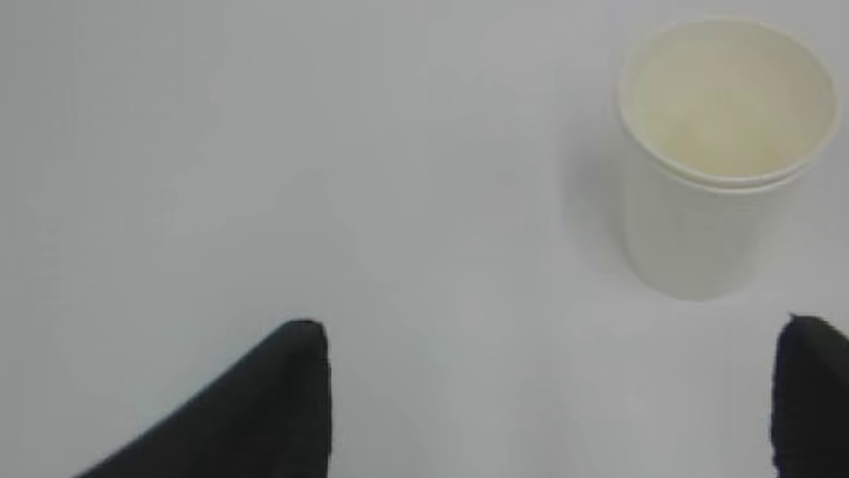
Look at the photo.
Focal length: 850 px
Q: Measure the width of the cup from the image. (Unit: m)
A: 0.061
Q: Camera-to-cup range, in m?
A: 0.306
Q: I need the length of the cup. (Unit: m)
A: 0.099
